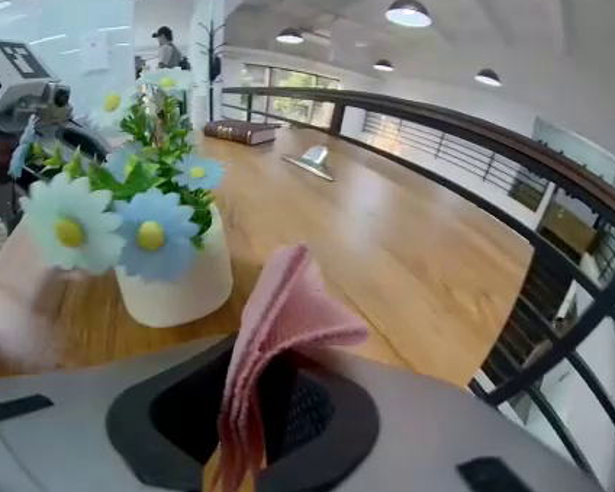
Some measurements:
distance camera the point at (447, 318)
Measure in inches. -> 9 inches.
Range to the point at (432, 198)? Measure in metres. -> 0.54 metres.
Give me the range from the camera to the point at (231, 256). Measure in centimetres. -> 24 centimetres.
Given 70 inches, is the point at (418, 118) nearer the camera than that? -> Yes.
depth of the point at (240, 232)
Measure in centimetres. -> 28 centimetres.
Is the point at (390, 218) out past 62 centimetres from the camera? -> No.
